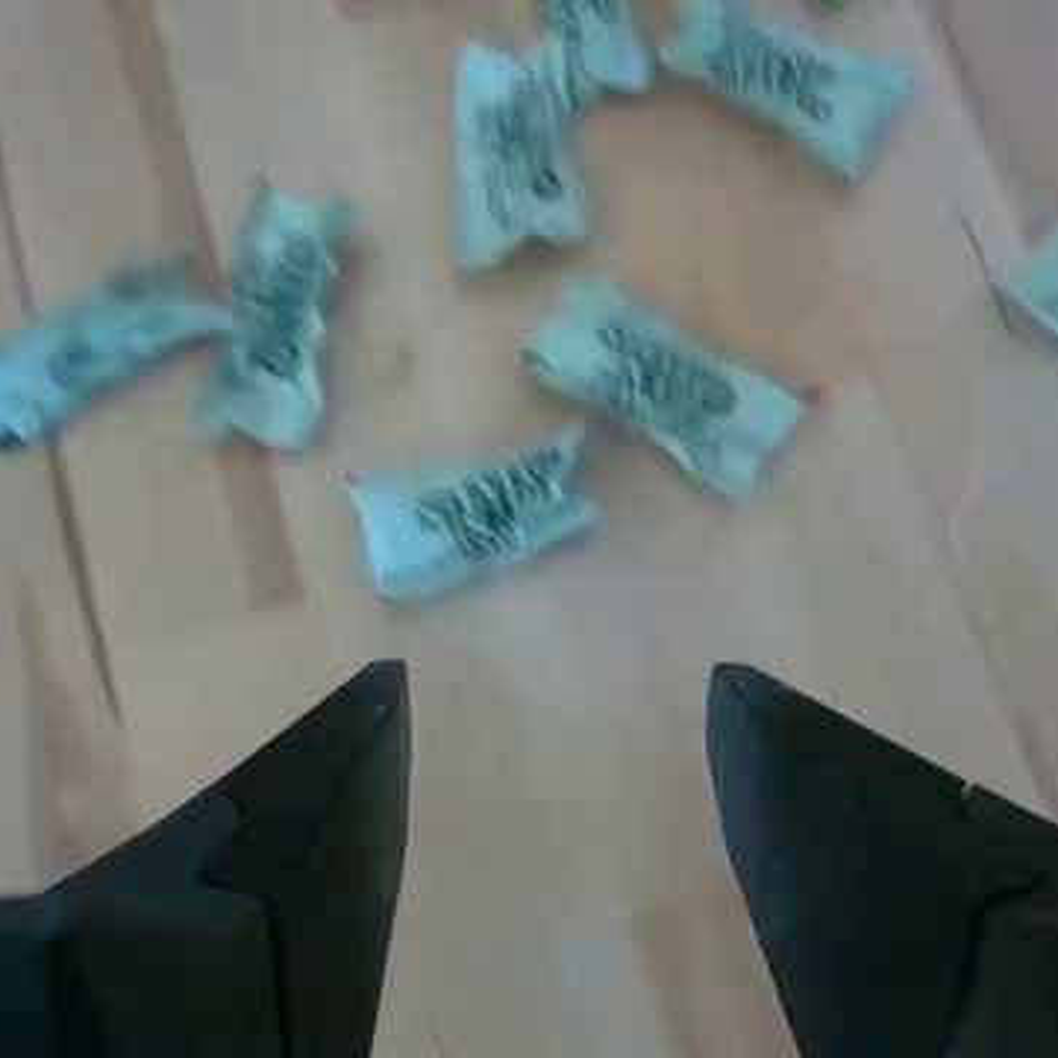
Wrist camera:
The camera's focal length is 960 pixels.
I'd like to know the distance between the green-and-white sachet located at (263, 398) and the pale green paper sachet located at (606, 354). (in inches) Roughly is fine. 3
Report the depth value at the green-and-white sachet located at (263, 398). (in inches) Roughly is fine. 8
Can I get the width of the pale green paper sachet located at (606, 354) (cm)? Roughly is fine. 2
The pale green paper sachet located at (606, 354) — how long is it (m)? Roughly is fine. 0.05
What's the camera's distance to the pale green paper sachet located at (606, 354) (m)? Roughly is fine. 0.20
